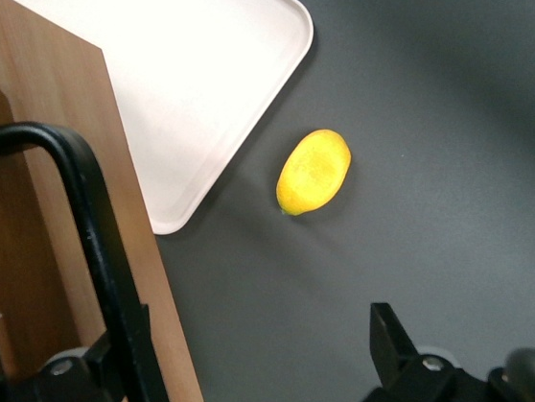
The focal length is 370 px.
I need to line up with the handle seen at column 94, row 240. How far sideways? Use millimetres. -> left 45
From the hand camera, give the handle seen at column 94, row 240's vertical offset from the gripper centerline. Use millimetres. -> up 42
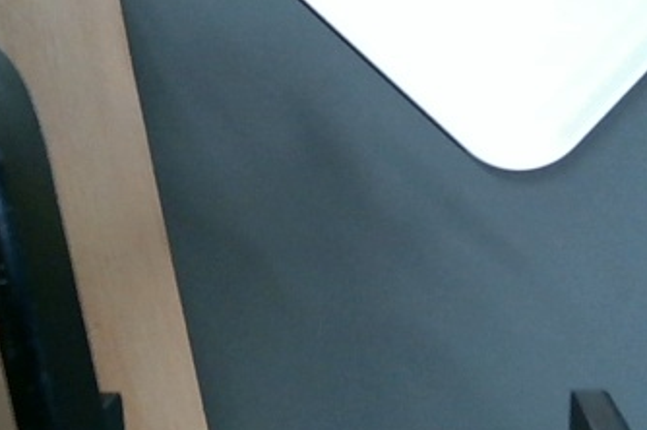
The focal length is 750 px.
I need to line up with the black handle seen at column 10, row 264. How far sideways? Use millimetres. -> left 44
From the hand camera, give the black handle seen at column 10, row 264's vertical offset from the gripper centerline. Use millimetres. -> up 42
